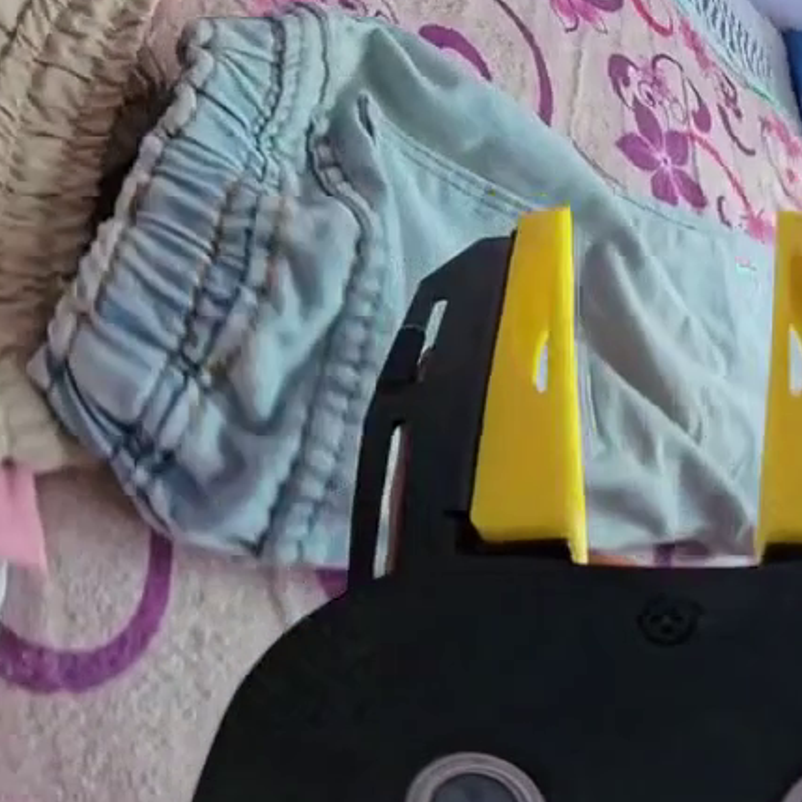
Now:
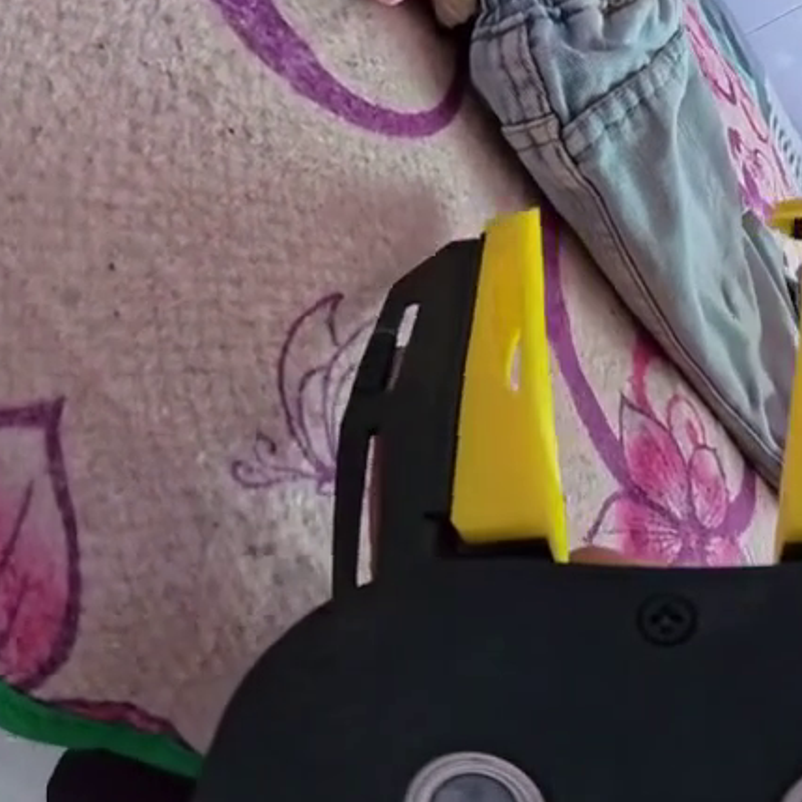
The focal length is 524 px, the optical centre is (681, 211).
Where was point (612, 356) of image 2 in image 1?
hidden
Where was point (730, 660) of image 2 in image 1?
on the gripper
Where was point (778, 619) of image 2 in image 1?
on the gripper
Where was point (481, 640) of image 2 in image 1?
on the gripper
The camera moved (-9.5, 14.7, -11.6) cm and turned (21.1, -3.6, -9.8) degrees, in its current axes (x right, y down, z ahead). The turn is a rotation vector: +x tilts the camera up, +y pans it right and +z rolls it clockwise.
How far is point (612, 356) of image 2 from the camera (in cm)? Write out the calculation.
Match in image 1: hidden, so can't triangulate
Estimated depth ≈ 23.5 cm
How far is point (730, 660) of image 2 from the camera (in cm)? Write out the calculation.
Match in image 1: it moves with the camera, so can't triangulate
Estimated depth ≈ 4.2 cm
